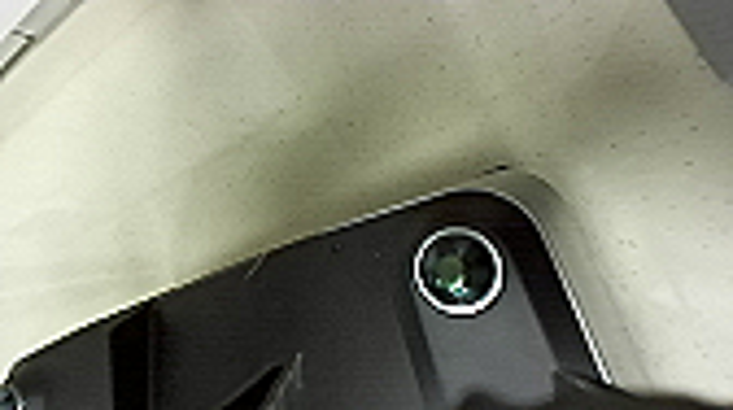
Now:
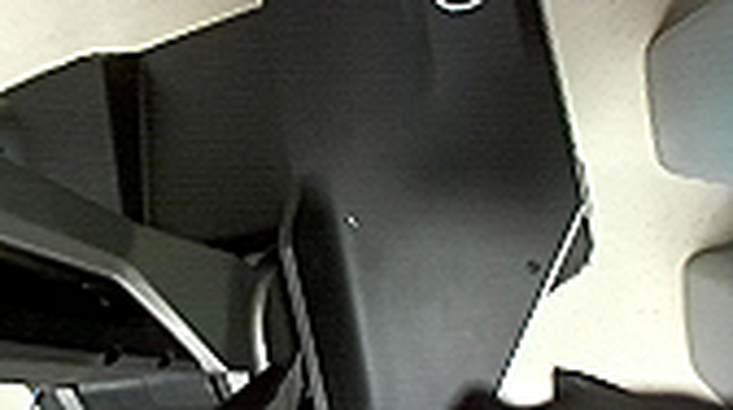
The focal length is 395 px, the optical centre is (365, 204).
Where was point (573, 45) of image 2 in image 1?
[645, 222]
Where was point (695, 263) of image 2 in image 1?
out of view
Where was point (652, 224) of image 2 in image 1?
out of view
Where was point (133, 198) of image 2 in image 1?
out of view
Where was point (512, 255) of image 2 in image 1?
out of view
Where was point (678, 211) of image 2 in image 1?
out of view
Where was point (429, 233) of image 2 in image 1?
out of view
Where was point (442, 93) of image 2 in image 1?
out of view
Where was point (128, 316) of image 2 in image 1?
out of view
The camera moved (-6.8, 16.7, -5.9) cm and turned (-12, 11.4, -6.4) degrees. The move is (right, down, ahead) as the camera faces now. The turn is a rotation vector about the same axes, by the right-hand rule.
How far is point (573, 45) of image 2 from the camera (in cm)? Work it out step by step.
In image 1: (645, 222)
Lens distortion: small
With the camera's turn undone = (645, 222) rotated by (12, -11.4, 6.4) degrees = (542, 165)
Disparity in y = 165 - 45 = 120 px
Pixels from centre = 165 - 204 = -39 px
Depth = (focal length * move down - pixels from centre * move ahead) / disparity = (395 * 16.7 - (-39) * (-5.9)) / 120 = (6596.5 - 230.1) / 120 = 6366.4 / 120 = 53.1 cm
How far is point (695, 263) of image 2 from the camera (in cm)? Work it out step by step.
In image 1: out of view, so can't triangulate
Depth by eye: about 52.0 cm
